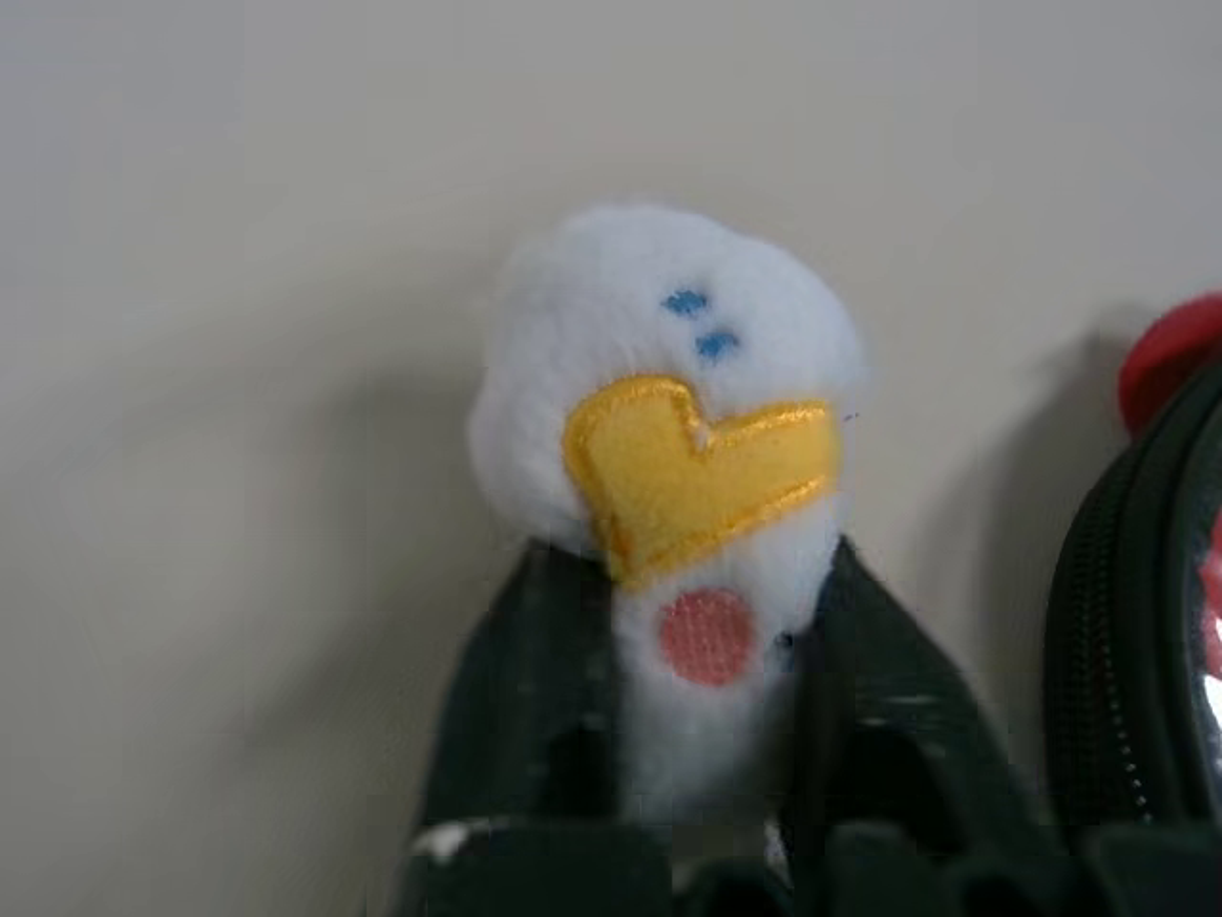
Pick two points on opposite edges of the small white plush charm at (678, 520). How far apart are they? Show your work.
Actual span ≈ 3.4 cm
Edges: (480, 479), (831, 552)
Span in the image = √((831 - 480)² + (552 - 479)²) = 359 px
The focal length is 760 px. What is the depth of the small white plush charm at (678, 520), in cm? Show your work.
Distance = focal length · actual span / span in the image = 760 · 3.4 / 359 = 7.2 cm
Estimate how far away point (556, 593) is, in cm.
7.0
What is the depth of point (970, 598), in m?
0.116
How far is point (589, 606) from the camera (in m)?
0.069
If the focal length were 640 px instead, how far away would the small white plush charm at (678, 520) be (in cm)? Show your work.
Distance = focal length · actual span / span in the image = 640 · 3.4 / 359 = 6.1 cm
